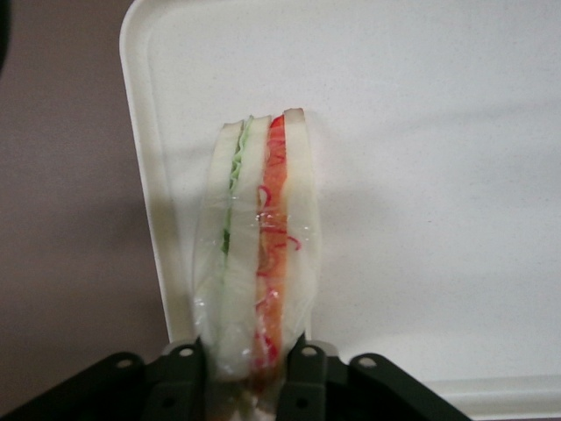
camera to the sandwich located at (256, 254) distance pls
A: 0.129 m
B: 0.087 m

A

hey which is further back, the spot at (108, 14) or the spot at (220, 275)
A: the spot at (220, 275)
B: the spot at (108, 14)

B

Quick check: how far is the spot at (360, 334) from the sandwich located at (256, 254)?
A: 0.118 m
B: 0.040 m
C: 0.023 m
D: 0.069 m

A

Depth to the spot at (341, 50), please.
A: 0.119 m
B: 0.048 m
C: 0.075 m
D: 0.188 m

D

What's the depth to the spot at (524, 223)?
A: 0.279 m
B: 0.137 m
C: 0.196 m

C

How far apart, point to point, are the spot at (108, 14) and the spot at (136, 292)?
A: 0.037 m
B: 0.079 m
C: 0.169 m

C

For this image, determine the depth of the spot at (214, 384).
A: 0.118 m
B: 0.083 m

A

Find the distance between the spot at (136, 292) and the camera.
A: 0.066 m
B: 0.222 m
C: 0.406 m
D: 0.121 m

B

